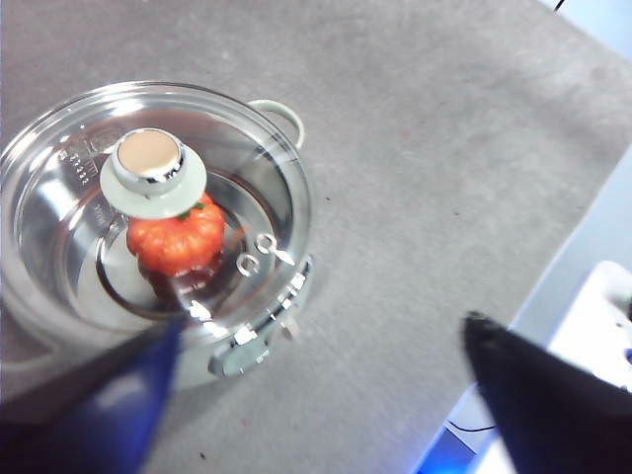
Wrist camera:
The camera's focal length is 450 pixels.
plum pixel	not in frame
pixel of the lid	(159, 211)
